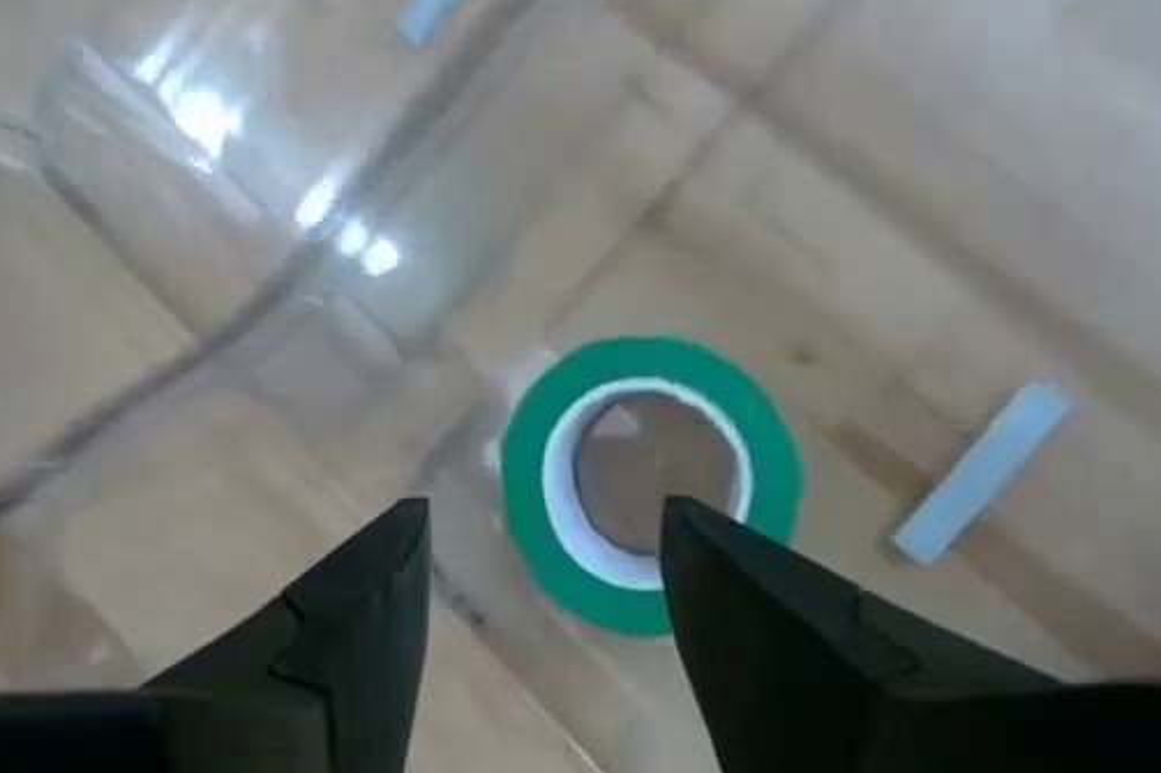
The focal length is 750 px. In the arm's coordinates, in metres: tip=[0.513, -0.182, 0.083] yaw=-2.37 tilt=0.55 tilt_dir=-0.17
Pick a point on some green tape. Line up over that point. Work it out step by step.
Green tape: pixel (649, 481)
Spot straight below the gripper: (636, 498)
Gap right in the picture ~ 0.003 m
Gap up in the picture ~ 0.004 m
Picture right, in the arm's axes = (cos(yaw), sin(yaw)) = (cos(-2.37), sin(-2.37)) = (-0.717, -0.697)
Picture up, in the arm's axes = (-sin(yaw), cos(yaw)) = (0.697, -0.717)
Move = gap right * picture right + gap up * picture up = 0.003 * (-0.717, -0.697) + 0.004 * (0.697, -0.717) = (0.001, -0.005) m
New position = tip + move = (0.513, -0.182) + (0.001, -0.005) = (0.514, -0.187) m
Distance to move = sqrt(0.001**2 + (-0.005)**2) = 0.005 m
Lined up to begin with (within 0.02 m)? 0.005 < 0.02, so yes
